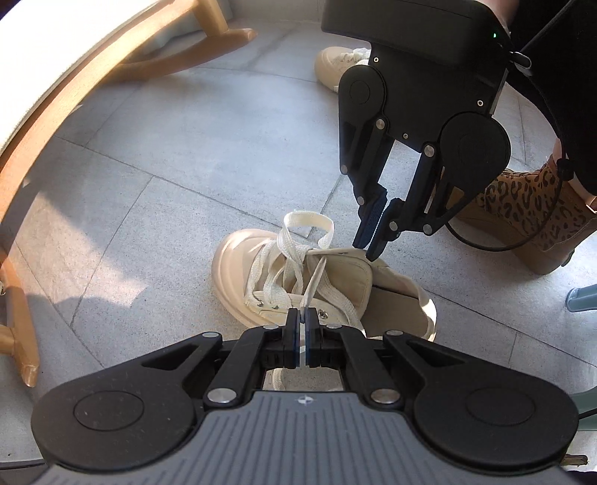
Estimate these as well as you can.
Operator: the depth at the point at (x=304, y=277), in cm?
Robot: ~24.5 cm.
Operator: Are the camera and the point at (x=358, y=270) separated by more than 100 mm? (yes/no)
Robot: Yes.
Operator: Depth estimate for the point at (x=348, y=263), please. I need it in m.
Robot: ~0.244 m.
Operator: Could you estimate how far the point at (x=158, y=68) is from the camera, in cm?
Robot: ~49.8 cm.
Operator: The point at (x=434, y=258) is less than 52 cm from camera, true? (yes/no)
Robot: Yes.
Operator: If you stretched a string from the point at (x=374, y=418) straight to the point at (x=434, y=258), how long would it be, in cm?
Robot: ~31.4 cm.
